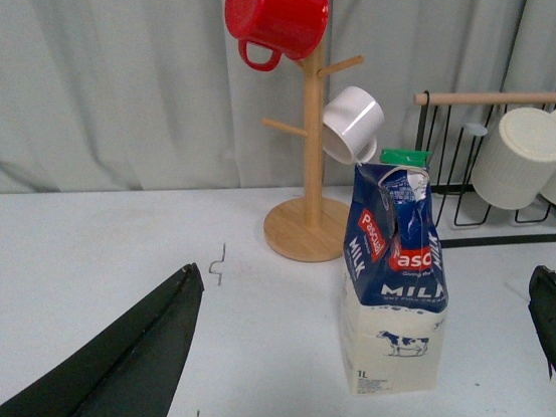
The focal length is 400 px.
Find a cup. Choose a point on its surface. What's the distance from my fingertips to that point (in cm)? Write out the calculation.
Where the fingertips would meet: at (357, 268), depth ≈ 10.2 cm
Cup: at (275, 9), depth ≈ 33.2 cm
Forward = object depth - fingertip depth = 33.2 - 10.2 = 23.0 cm
Right of the fingertips ≈ -4.7 cm
Down from the fingertips ≈ -16.6 cm
Straight-line distance = sqrt(forward^2 + right^2 + down^2) = sqrt(23.0^2 + (-4.7)^2 + (-16.6)^2) = 28.8 cm
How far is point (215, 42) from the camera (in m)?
0.471
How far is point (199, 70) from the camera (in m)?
0.485
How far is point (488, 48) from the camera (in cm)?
50.3
